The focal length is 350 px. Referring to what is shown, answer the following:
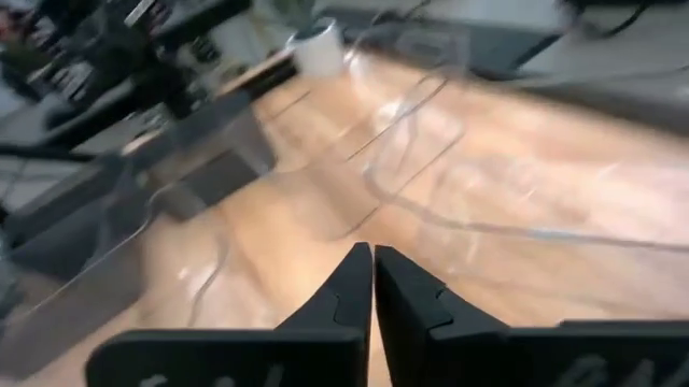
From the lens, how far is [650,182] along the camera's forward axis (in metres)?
0.31

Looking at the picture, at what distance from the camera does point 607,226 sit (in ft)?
0.95

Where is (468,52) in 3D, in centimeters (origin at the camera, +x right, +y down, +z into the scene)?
(20.7, -23.5, 56.9)

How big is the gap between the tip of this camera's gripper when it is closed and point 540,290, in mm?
223

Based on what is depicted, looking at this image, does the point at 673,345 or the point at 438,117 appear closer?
the point at 673,345

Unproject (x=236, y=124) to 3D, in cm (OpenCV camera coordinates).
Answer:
(-15.6, -10.5, 51.1)

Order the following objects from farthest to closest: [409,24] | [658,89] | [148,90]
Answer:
1. [409,24]
2. [148,90]
3. [658,89]

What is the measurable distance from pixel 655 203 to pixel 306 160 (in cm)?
38.6

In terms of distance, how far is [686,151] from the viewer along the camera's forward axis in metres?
0.32

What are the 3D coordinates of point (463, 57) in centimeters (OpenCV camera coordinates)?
(19.6, -22.3, 56.2)

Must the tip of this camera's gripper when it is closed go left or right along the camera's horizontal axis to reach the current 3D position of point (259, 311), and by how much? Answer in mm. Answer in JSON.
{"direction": "left", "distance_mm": 93}

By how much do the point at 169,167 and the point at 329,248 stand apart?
324mm

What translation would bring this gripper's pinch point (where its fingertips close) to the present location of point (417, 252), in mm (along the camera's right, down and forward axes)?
(61, 36, 224)

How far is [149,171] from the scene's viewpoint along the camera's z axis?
21.43 inches

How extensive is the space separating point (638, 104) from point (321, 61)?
1.624 feet

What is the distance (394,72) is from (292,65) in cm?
25.6

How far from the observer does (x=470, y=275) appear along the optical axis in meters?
0.30

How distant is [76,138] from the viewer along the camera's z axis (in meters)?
0.83

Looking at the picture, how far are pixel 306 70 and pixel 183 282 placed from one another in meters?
0.47

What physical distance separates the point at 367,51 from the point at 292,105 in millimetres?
202

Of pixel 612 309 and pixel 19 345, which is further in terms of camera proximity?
pixel 19 345

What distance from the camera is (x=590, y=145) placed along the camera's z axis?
1.180ft

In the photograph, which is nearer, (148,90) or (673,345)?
(673,345)

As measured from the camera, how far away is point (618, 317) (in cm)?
24.1

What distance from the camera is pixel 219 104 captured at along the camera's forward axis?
1.789 ft

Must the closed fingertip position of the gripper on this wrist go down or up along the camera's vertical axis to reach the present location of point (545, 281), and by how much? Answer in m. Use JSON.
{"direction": "down", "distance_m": 0.050}

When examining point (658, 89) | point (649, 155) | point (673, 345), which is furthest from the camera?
point (658, 89)
